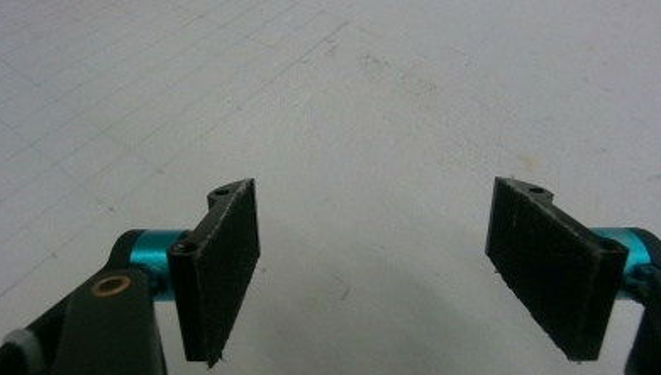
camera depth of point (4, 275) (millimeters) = 129
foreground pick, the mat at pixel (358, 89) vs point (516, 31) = mat at pixel (358, 89)
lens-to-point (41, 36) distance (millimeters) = 218
